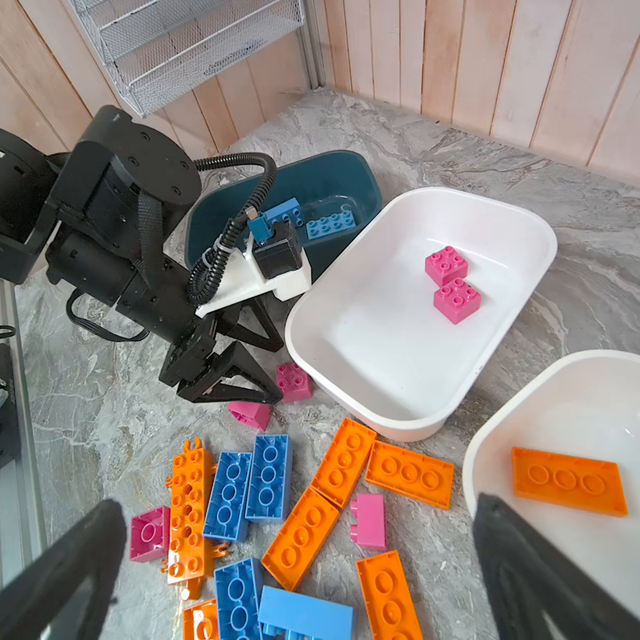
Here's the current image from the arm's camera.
### Making a two-panel strip of the orange lego at (581, 483) and the orange brick at (382, 576) arranged as they are in the photo, which panel goes on the right, the orange brick at (382, 576) or the orange lego at (581, 483)?
the orange lego

### Which way would a fan aimed from the orange lego at (581, 483) at the orange brick at (382, 576) push the air, left or right as seen by the camera?
left

